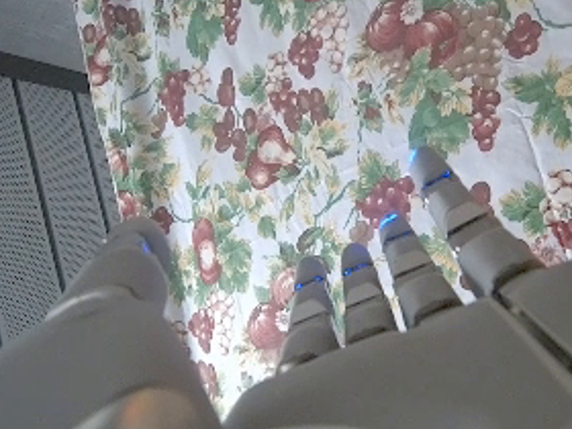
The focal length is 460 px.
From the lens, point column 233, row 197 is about 716 mm away.
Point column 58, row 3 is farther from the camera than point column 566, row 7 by 970 mm.
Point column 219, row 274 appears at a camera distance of 724 mm.
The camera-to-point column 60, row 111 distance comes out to 1658 mm.
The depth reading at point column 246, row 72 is 712 mm.
